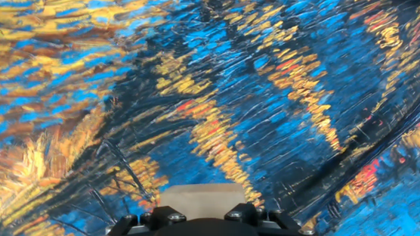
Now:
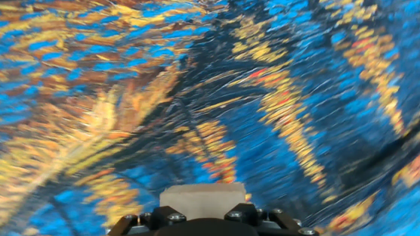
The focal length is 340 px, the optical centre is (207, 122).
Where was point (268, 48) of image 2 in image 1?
[192, 80]
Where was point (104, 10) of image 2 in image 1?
[25, 63]
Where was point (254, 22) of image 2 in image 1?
[175, 56]
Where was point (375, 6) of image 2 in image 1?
[295, 26]
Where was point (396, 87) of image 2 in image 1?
[328, 104]
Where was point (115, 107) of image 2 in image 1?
[44, 155]
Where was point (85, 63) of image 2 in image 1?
[12, 115]
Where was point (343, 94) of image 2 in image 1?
[273, 117]
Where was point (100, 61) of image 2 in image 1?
[25, 112]
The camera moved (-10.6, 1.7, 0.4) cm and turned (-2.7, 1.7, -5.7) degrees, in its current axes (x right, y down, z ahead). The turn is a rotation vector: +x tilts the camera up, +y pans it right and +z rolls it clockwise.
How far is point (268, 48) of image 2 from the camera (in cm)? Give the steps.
Match in image 1: (192, 80)
Lens distortion: small
Without the rotation = (192, 80) rotated by (2.7, -1.7, 5.7) degrees = (187, 62)
Parallax in x = 187 - 268 = -81 px
Pixels from centre = 187 - 207 = -20 px
Depth = (focal length · move right - pixels from centre · move ahead) / parallax = (340 · (-10.6) - (-20) · 0.4) / (-81) = (-3604 - (-8)) / (-81) = -3596 / (-81) = 44.4 cm
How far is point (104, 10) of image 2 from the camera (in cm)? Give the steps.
Match in image 1: (25, 63)
Lens distortion: small
Without the rotation = (25, 63) rotated by (2.7, -1.7, 5.7) degrees = (18, 26)
Parallax in x = 18 - 104 = -86 px
Pixels from centre = 18 - 207 = -189 px
Depth = (focal length · move right - pixels from centre · move ahead) / parallax = (340 · (-10.6) - (-189) · 0.4) / (-86) = (-3604 - (-75.6)) / (-86) = -3528.4 / (-86) = 41.0 cm
